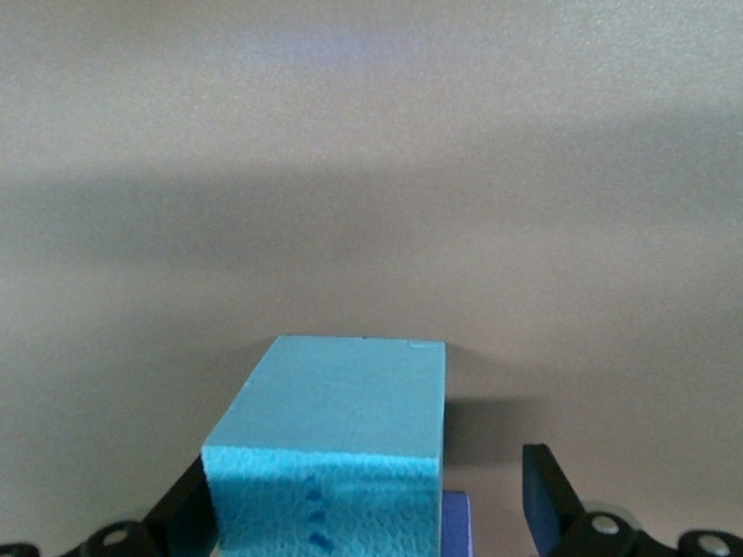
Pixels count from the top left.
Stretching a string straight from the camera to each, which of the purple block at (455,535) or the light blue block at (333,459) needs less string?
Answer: the light blue block
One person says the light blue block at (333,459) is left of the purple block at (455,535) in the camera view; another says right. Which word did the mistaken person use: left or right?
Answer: right
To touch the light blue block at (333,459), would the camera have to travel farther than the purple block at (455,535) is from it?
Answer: no
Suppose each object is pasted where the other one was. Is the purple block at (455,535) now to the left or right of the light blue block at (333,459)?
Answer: left
